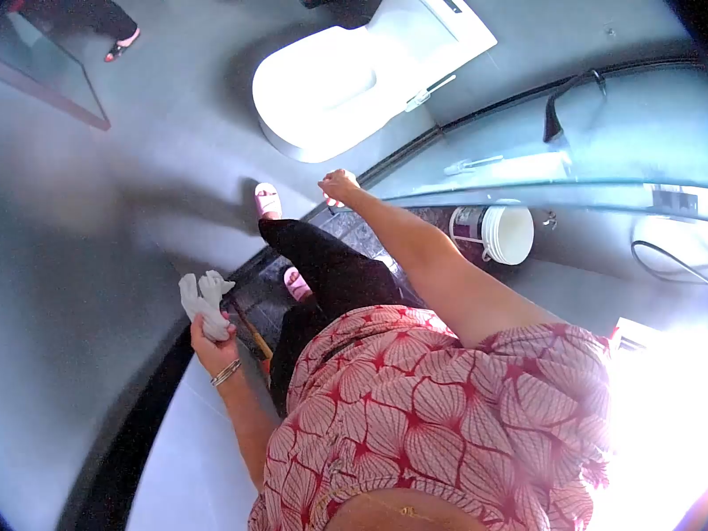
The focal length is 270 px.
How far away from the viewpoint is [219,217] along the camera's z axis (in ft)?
3.421

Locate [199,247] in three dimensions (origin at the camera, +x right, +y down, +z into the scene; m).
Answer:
(-0.643, -0.077, 1.007)

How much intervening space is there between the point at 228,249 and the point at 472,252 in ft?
3.775

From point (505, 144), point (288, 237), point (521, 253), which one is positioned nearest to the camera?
point (288, 237)

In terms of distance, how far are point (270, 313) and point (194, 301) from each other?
2.402 feet

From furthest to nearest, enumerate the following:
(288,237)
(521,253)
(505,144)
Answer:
(521,253), (505,144), (288,237)

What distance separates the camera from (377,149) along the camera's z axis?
1241 mm

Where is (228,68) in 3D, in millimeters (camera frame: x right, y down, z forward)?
(-543, -878, 877)

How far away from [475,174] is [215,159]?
114.5 cm

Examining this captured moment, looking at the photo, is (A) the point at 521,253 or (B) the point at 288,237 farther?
(A) the point at 521,253

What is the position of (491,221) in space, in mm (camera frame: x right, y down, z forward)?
(609, -190, 1083)

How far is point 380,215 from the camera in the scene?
39.6cm

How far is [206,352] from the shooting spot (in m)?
0.378

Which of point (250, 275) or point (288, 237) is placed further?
point (250, 275)

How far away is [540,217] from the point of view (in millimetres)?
1046

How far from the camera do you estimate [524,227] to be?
107.3 centimetres

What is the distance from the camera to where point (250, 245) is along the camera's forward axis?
112.9cm

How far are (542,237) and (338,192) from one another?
42.06 inches

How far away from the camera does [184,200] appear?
94.4 cm

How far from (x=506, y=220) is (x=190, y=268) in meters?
1.352

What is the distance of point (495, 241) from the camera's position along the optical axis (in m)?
1.067

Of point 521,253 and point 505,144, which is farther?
point 521,253

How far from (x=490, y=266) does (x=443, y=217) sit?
0.375 meters
